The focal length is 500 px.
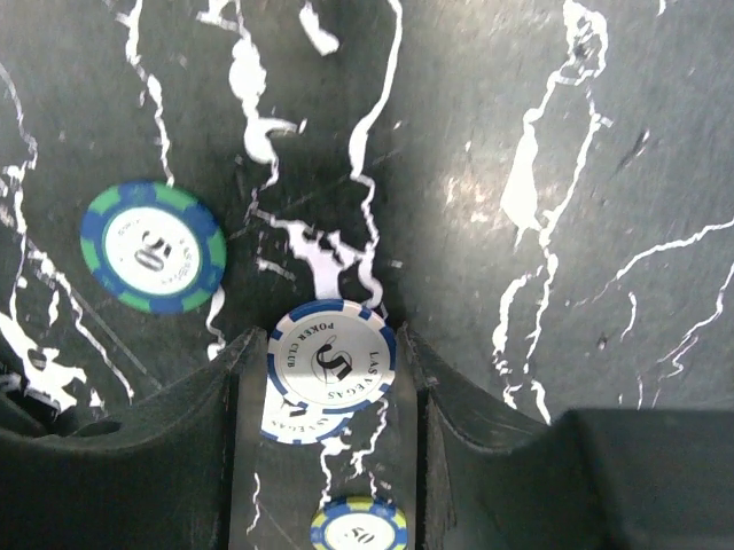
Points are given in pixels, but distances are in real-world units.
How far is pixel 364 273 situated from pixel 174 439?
0.085 metres

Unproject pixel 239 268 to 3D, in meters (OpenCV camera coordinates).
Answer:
(-0.037, -0.002, 0.143)

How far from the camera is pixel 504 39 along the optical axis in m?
0.115

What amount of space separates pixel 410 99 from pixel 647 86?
0.057 meters

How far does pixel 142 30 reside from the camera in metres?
0.113

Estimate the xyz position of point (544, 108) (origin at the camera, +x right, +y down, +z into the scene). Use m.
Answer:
(0.043, -0.041, 0.123)

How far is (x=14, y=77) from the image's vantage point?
117mm

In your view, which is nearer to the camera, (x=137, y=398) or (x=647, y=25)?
(x=647, y=25)

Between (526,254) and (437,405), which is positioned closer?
(437,405)

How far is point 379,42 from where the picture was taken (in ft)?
0.378

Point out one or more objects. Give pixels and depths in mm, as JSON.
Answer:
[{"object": "white-and-blue chip", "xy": [332, 356], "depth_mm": 150}, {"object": "bench", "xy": [616, 172], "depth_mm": 131}]

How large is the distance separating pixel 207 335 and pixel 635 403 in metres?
0.144

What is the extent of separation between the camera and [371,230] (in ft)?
0.452

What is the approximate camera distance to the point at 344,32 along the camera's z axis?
0.114 meters

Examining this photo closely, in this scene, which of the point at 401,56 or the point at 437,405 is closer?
the point at 437,405

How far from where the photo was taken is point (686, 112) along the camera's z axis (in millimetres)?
124

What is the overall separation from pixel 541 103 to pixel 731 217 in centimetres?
6.4

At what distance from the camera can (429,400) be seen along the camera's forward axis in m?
0.090
